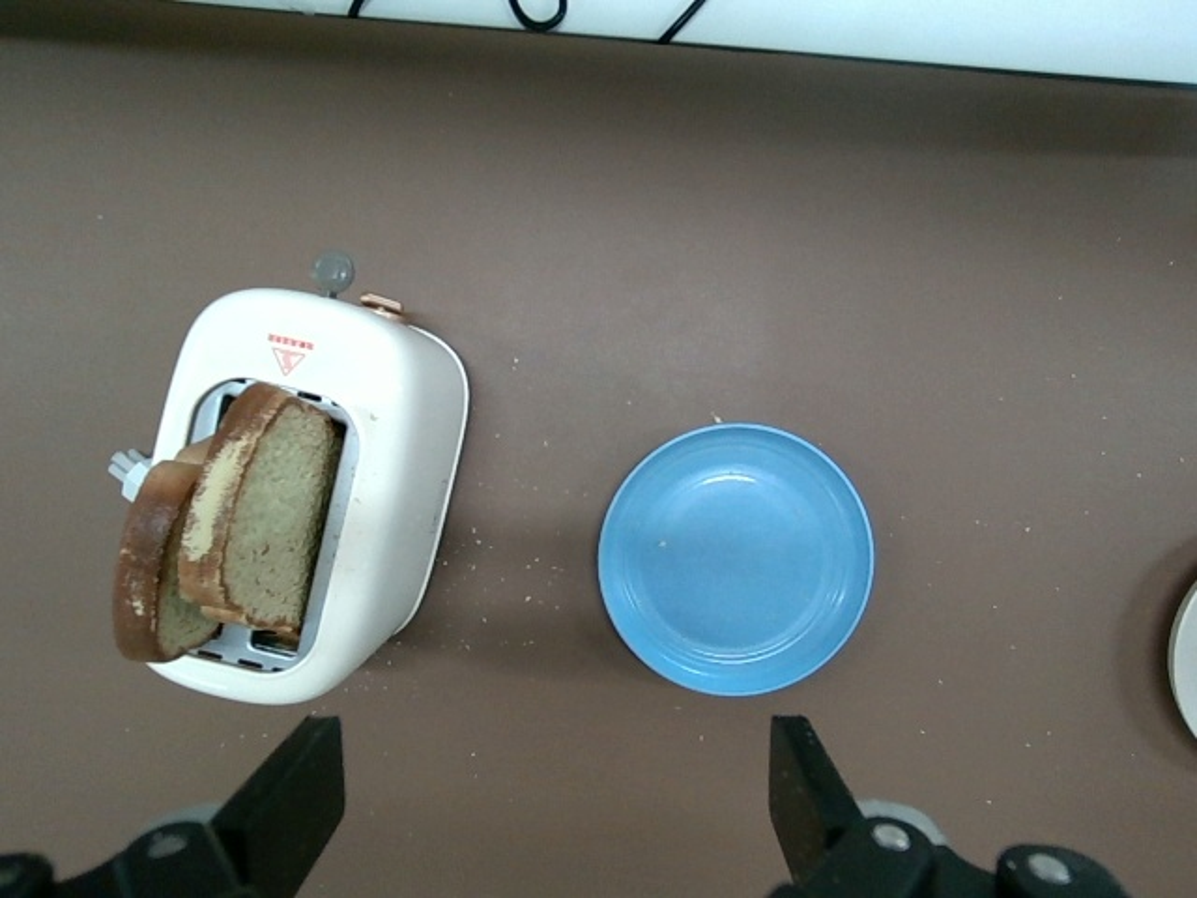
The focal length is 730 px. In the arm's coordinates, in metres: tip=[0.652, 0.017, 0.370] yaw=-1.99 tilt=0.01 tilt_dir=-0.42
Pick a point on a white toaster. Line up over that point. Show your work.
White toaster: at (388, 382)
Spot straight below the gripper: (592, 502)
Gap right in the image ≈ -0.101 m
Gap up in the image ≈ 0.087 m
Image right, in the arm's axes = (cos(yaw), sin(yaw)) = (cos(-1.99), sin(-1.99)) = (-0.407, -0.913)
Image up, in the arm's axes = (-sin(yaw), cos(yaw)) = (0.913, -0.407)
Move = gap right * image right + gap up * image up = -0.101 * (-0.407, -0.913) + 0.087 * (0.913, -0.407) = (0.121, 0.057) m
New position = tip + move = (0.652, 0.017) + (0.121, 0.057) = (0.773, 0.074) m
Distance to move = sqrt(0.121^2 + 0.057^2) = 0.134 m
Lined up before the move (within 0.02 m)? 0.134 >= 0.02, so no
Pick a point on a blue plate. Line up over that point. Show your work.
Blue plate: at (737, 537)
Spot straight below the gripper: (592, 502)
Gap right in the image ≈ 0.108 m
Gap up in the image ≈ -0.028 m
Image right, in the arm's axes = (cos(yaw), sin(yaw)) = (cos(-1.99), sin(-1.99)) = (-0.407, -0.913)
Image up, in the arm's axes = (-sin(yaw), cos(yaw)) = (0.913, -0.407)
Move = gap right * image right + gap up * image up = 0.108 * (-0.407, -0.913) + (-0.028) * (0.913, -0.407) = (-0.070, -0.087) m
New position = tip + move = (0.652, 0.017) + (-0.070, -0.087) = (0.582, -0.070) m
Distance to move = sqrt((-0.070)^2 + (-0.087)^2) = 0.112 m
Lined up before the move (within 0.02 m)? 0.112 >= 0.02, so no
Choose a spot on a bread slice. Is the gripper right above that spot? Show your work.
Bread slice: at (259, 504)
Spot straight below the gripper: (592, 502)
Gap right in the image ≈ -0.141 m
Gap up in the image ≈ 0.034 m
Image right, in the arm's axes = (cos(yaw), sin(yaw)) = (cos(-1.99), sin(-1.99)) = (-0.407, -0.913)
Image up, in the arm's axes = (-sin(yaw), cos(yaw)) = (0.913, -0.407)
Move = gap right * image right + gap up * image up = -0.141 * (-0.407, -0.913) + 0.034 * (0.913, -0.407) = (0.088, 0.115) m
New position = tip + move = (0.652, 0.017) + (0.088, 0.115) = (0.740, 0.132) m
Distance to move = sqrt(0.088^2 + 0.115^2) = 0.145 m
Lined up (within 0.02 m)? 0.145 >= 0.02, so no
